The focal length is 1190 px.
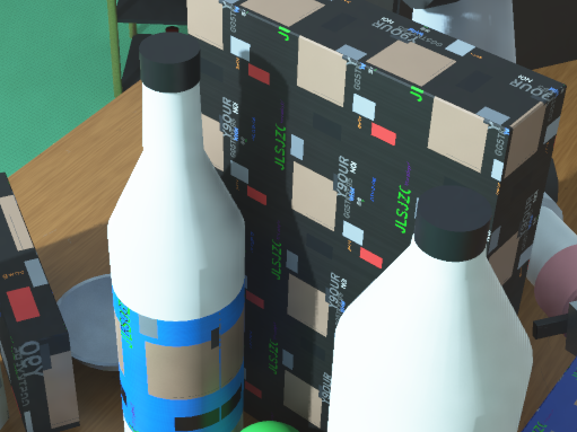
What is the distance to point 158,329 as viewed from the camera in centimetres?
66.0

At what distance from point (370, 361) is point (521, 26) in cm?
67.6

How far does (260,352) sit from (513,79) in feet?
0.886

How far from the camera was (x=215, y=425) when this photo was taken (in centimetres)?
72.0

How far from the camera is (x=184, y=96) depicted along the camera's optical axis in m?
0.592

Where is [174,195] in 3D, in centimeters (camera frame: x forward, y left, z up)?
(62.0, 5.9, 1.1)

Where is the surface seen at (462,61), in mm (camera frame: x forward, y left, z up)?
(580, -84, 75)

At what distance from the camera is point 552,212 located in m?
0.833

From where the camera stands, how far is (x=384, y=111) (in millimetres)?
581

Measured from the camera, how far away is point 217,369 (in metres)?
0.690

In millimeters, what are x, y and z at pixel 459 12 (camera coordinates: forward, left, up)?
(762, -109, 129)

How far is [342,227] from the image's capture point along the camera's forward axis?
0.643 meters

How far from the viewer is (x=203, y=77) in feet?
2.160

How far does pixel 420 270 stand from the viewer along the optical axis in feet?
1.602
